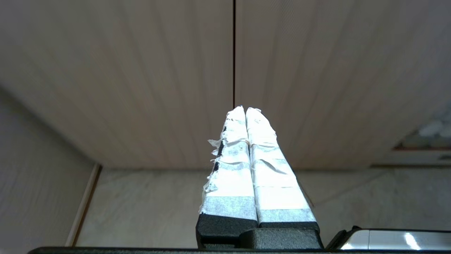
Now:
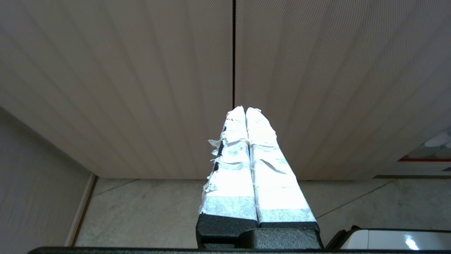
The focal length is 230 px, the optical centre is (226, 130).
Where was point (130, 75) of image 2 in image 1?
[137, 59]
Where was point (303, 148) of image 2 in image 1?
[301, 134]
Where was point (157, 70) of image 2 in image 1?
[162, 53]
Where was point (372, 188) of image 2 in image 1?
[369, 177]
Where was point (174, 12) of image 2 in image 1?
out of view
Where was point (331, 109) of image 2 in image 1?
[326, 93]
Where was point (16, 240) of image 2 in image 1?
[26, 222]
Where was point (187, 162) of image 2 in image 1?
[189, 150]
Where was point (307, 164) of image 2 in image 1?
[305, 152]
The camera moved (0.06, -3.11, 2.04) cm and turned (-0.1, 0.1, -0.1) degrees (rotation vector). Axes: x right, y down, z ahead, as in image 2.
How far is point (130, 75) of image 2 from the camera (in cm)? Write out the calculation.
Match in image 1: (137, 59)
Lens distortion: small
Corrected for the turn = (137, 59) rotated by (0.1, -0.1, 0.1) degrees = (137, 58)
Parallax in y = 58 - 75 = -17 px
Pixels from centre = 58 - 130 = -72 px
Depth = (focal length * move down - pixels from centre * move ahead) / parallax = (230 * (-3.11) - (-72) * 2.04) / (-17) = (-715.3 - (-146.88)) / (-17) = -568.42 / (-17) = 33.4 cm
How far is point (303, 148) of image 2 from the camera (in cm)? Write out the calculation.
Match in image 1: (301, 134)
Lens distortion: small
Corrected for the turn = (301, 134) rotated by (0.1, -0.1, 0.1) degrees = (301, 134)
Parallax in y = 134 - 148 = -14 px
Pixels from centre = 134 - 130 = 4 px
Depth = (focal length * move down - pixels from centre * move ahead) / parallax = (230 * (-3.11) - 4 * 2.04) / (-14) = (-715.3 - 8.16) / (-14) = -723.46 / (-14) = 51.7 cm
